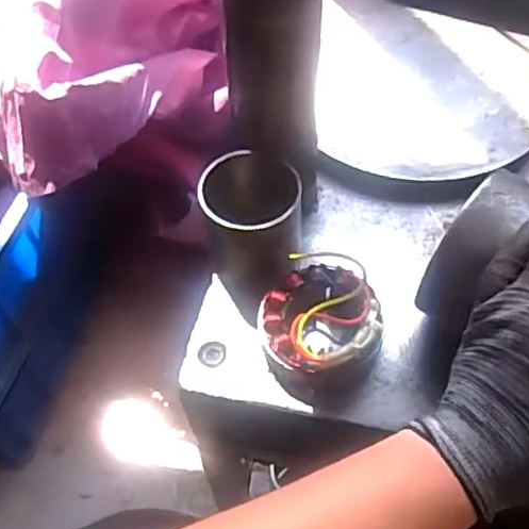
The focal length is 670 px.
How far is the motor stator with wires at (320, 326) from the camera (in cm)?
47.4
